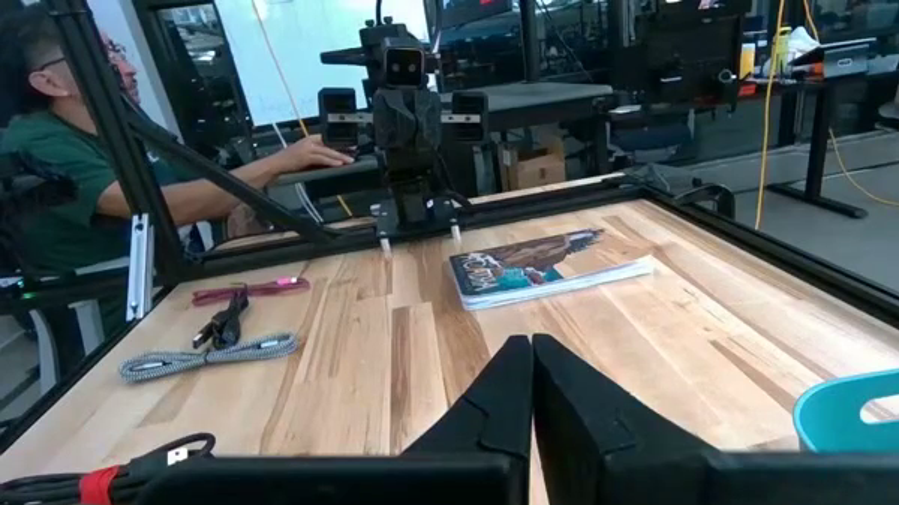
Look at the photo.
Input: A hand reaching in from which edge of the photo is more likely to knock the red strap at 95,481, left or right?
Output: left
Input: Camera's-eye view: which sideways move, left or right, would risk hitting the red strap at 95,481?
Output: left
